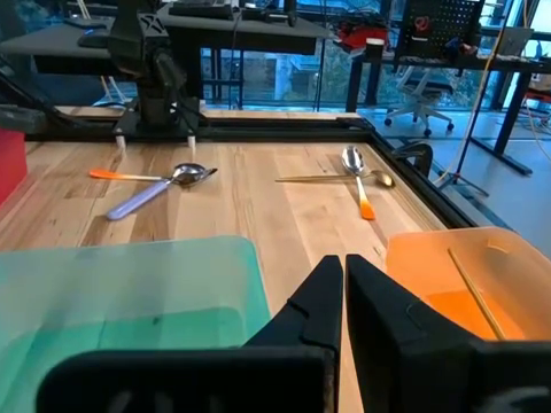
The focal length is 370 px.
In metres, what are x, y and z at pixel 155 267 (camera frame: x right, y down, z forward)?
(-0.091, 0.047, 0.293)

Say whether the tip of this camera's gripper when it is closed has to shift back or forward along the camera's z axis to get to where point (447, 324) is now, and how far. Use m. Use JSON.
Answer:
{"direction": "back", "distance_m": 0.045}

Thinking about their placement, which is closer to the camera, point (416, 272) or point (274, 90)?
point (416, 272)

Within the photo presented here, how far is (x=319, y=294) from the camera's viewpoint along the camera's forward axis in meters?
0.076

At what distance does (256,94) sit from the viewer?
3.584 meters

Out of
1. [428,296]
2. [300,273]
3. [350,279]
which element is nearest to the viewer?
[350,279]

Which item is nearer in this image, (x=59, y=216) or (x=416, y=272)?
(x=416, y=272)

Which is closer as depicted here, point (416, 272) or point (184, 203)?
point (416, 272)

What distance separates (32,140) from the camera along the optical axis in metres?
0.604

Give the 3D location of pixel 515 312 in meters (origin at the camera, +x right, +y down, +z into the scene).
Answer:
(0.210, 0.093, 0.306)

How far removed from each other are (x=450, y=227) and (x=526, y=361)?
453 millimetres

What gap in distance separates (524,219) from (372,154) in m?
2.030

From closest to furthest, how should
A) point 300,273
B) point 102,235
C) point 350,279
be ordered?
1. point 350,279
2. point 300,273
3. point 102,235

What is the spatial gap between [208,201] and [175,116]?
227 millimetres

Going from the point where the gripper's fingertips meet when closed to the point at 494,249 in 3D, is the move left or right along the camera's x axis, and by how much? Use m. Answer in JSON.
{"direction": "right", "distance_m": 0.176}

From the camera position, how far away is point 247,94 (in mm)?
3592

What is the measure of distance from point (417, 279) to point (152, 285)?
0.218 m

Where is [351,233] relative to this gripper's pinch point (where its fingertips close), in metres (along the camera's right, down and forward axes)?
(0.069, 0.013, 0.320)

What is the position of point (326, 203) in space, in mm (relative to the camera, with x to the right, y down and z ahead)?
(68, -4, 483)

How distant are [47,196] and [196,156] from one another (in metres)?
0.206

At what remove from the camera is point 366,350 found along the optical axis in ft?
0.247

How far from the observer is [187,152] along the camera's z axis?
1.974ft

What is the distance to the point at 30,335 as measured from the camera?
29.1 centimetres

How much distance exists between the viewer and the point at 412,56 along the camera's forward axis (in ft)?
6.924

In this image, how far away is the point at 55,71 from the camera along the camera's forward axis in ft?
3.066

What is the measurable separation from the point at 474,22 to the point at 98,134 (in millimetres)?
2278

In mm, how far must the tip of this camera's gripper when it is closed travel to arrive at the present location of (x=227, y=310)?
229
